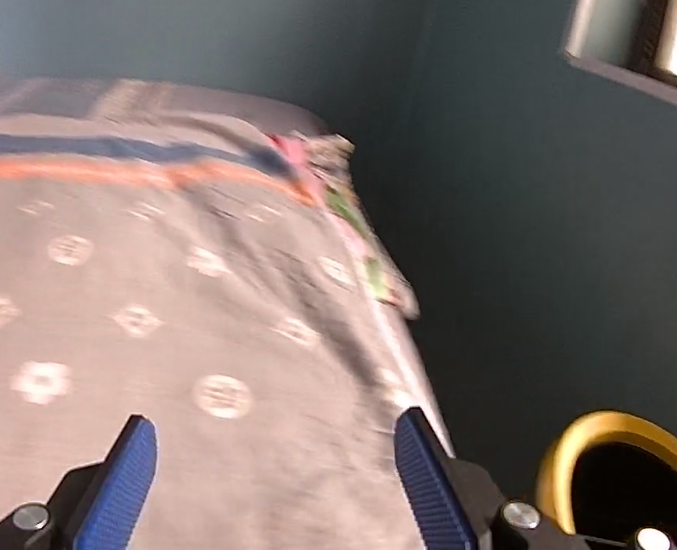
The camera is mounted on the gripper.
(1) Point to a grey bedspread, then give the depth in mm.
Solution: (0, 317), 389 millimeters
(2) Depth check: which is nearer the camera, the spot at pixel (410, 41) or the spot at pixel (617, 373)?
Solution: the spot at pixel (617, 373)
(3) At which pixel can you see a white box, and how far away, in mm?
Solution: I can't find the white box in this picture.
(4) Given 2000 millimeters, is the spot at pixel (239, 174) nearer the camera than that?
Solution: yep
